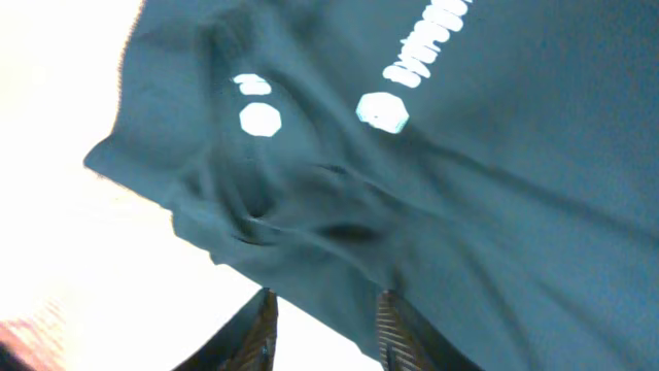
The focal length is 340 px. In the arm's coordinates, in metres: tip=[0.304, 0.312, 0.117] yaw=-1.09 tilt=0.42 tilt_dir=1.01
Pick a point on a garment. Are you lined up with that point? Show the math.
Garment: at (481, 211)
Where the gripper would land: (370, 226)
Gap right in the picture ~ 0.065 m
Gap up in the picture ~ 0.012 m
Picture right, in the arm's axes = (cos(yaw), sin(yaw)) = (cos(-1.09), sin(-1.09)) = (0.462, -0.887)
Picture up, in the arm's axes = (-sin(yaw), cos(yaw)) = (0.887, 0.462)
Move = gap right * picture right + gap up * picture up = 0.065 * (0.462, -0.887) + 0.012 * (0.887, 0.462) = (0.041, -0.052) m
New position = tip + move = (0.304, 0.312) + (0.041, -0.052) = (0.345, 0.260) m
Distance to move = sqrt(0.041**2 + (-0.052)**2) = 0.066 m
Lined up (within 0.02 m)? 0.066 >= 0.02, so no
